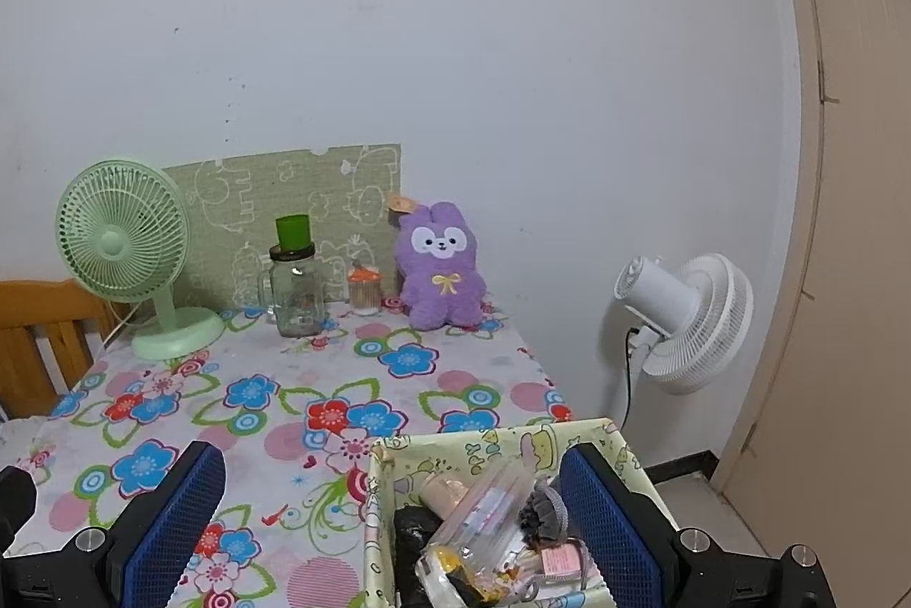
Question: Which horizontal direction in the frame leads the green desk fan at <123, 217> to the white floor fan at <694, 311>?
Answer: right

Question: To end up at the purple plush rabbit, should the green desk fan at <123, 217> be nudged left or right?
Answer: right

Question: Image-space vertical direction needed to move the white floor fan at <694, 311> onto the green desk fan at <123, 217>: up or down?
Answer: up

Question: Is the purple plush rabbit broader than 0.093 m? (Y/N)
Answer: Y

